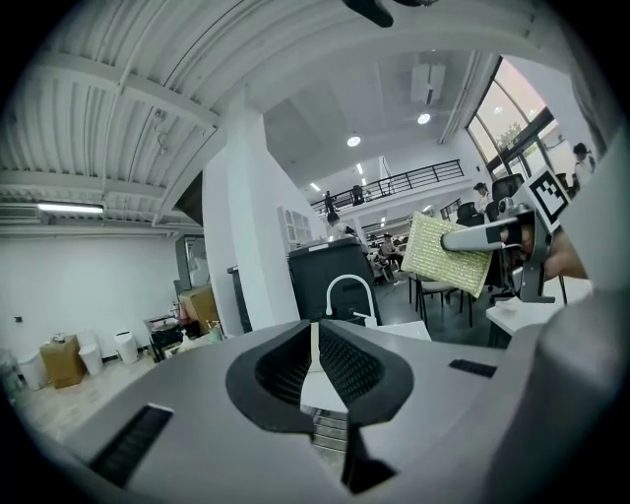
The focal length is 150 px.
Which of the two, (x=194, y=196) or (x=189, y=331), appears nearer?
(x=189, y=331)

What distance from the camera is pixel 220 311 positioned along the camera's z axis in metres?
1.38

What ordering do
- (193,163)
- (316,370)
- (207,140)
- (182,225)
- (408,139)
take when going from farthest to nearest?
(408,139) → (182,225) → (193,163) → (207,140) → (316,370)

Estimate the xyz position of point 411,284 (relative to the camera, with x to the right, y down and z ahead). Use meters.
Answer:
(1.478, 0.539, 2.008)

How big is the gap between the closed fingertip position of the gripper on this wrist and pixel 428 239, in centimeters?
17.9

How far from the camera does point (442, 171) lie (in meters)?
4.52

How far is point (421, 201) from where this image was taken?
5.06 m

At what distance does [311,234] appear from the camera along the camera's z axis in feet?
10.69

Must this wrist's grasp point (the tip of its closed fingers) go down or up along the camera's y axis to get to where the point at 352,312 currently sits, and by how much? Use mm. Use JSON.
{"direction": "down", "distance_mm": 365}

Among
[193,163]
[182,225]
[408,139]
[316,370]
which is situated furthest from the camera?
[408,139]

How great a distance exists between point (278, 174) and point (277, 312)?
2.99 metres

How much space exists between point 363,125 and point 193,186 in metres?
5.10

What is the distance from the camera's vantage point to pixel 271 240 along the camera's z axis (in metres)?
0.88

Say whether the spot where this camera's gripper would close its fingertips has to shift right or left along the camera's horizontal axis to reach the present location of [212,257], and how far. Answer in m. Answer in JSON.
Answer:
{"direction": "left", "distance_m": 1.123}

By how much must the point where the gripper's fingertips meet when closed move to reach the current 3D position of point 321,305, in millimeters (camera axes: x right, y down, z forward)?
(35, 330, 871)

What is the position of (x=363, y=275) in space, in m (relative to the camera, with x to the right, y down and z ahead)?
(0.325, 0.170, 0.958)

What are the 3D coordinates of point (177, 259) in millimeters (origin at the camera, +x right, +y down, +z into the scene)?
(-2314, 162, 1978)

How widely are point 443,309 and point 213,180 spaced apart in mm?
3203

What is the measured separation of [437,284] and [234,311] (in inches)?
82.38

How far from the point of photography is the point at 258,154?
93.1 cm

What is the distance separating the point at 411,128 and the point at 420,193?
254.0 cm

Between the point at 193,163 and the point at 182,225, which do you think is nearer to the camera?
the point at 193,163

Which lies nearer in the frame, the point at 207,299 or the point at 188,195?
the point at 207,299

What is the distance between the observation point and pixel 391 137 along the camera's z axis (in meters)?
4.43

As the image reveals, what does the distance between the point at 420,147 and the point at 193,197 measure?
758.3 cm

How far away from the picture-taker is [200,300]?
1.30 meters

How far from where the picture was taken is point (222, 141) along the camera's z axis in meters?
1.23
